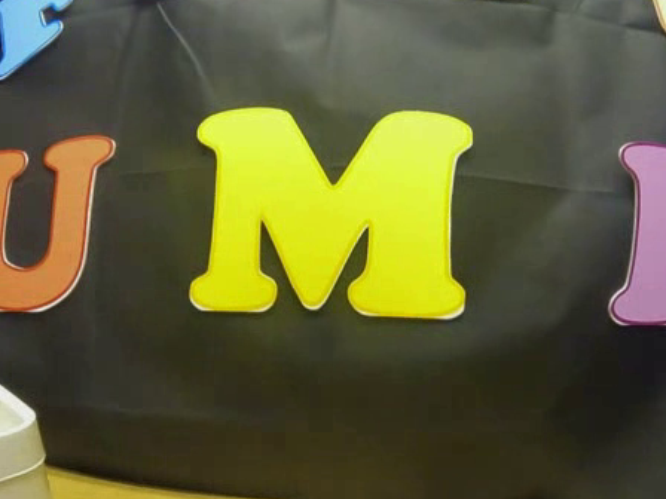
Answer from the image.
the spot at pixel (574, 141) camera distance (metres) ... 0.600
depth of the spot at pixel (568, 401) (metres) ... 0.589
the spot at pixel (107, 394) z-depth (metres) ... 0.637
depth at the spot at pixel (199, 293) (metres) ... 0.631
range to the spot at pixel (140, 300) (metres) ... 0.641
